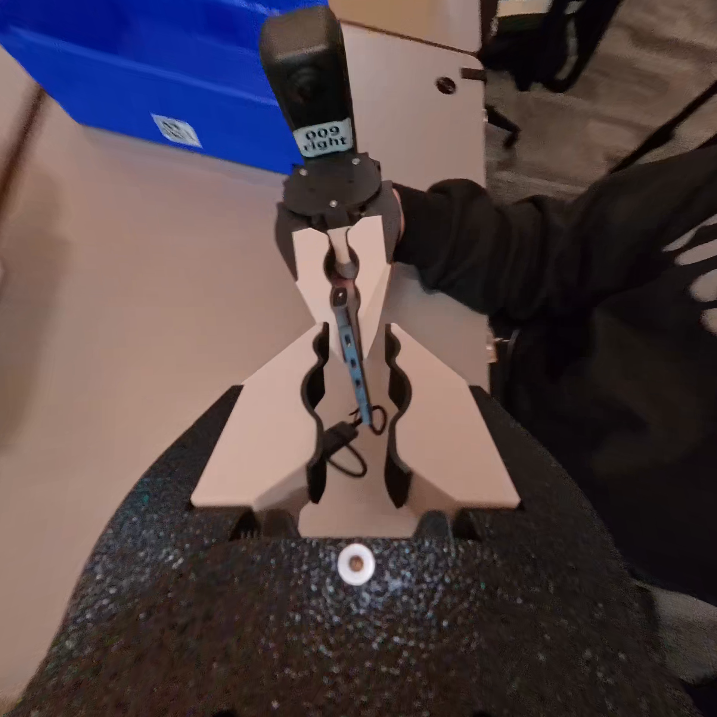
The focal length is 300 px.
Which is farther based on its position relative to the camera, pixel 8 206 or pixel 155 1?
pixel 155 1

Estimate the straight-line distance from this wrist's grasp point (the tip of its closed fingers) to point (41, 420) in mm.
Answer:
356

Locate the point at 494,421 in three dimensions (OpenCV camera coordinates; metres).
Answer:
(0.038, 0.017, 0.083)

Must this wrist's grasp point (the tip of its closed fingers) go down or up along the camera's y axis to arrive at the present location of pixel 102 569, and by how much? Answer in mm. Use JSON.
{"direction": "down", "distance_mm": 51}

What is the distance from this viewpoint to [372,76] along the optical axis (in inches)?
18.08

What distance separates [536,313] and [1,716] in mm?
671

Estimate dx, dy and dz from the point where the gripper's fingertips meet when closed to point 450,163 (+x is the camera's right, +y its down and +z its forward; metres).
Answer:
(0.136, -0.276, 0.295)

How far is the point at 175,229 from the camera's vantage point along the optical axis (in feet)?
1.19

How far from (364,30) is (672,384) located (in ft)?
2.10

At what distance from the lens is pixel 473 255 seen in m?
0.33

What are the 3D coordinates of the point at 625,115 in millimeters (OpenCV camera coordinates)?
(1430, -1302, 1613)

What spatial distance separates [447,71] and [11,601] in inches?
33.18

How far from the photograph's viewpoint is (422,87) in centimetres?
47.0

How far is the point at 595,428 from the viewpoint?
303mm

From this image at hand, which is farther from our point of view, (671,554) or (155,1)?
(155,1)

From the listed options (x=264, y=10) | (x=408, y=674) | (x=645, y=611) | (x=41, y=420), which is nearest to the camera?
(x=408, y=674)

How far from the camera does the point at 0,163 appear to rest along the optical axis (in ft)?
1.14

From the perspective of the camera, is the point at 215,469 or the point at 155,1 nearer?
the point at 215,469

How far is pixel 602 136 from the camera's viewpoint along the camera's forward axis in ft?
5.10

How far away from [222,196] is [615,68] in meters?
2.51

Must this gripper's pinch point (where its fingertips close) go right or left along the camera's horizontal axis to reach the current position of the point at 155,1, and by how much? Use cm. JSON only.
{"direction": "left", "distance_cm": 26.3}

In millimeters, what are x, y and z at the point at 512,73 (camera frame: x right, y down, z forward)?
(471, -871, 918)

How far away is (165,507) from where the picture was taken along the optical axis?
0.06 meters

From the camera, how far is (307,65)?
15.7 centimetres

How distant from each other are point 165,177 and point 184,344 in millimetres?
219

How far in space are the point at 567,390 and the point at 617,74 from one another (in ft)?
7.95

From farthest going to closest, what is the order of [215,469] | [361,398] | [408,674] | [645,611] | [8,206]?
1. [645,611]
2. [8,206]
3. [361,398]
4. [215,469]
5. [408,674]
